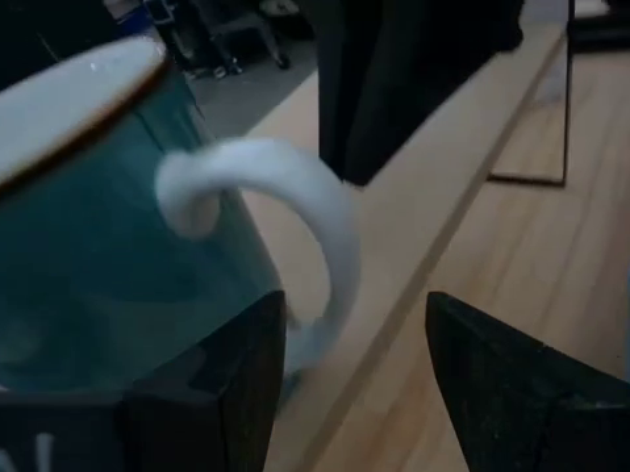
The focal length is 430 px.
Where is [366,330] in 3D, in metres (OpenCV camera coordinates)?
(0.020, 0.038, 0.169)

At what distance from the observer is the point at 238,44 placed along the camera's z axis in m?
3.59

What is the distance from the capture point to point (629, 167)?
1.204ft

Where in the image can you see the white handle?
[295,225]

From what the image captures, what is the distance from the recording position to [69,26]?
271.6cm

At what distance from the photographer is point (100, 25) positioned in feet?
9.35

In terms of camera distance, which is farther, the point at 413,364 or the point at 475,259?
the point at 475,259

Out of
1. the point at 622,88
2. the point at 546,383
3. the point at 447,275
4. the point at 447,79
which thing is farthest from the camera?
the point at 622,88

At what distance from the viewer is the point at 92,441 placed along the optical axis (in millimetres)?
35

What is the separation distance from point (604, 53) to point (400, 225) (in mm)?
487

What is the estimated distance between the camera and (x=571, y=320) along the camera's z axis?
0.29 metres

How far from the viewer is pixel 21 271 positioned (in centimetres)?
8.8

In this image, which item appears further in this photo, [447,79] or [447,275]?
[447,275]

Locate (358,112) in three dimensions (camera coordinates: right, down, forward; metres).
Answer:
(0.016, -0.045, 0.155)

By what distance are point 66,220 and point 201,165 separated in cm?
3.0

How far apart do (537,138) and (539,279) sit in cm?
19.0

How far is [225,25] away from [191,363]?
12.743ft

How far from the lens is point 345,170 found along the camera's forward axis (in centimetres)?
15.8
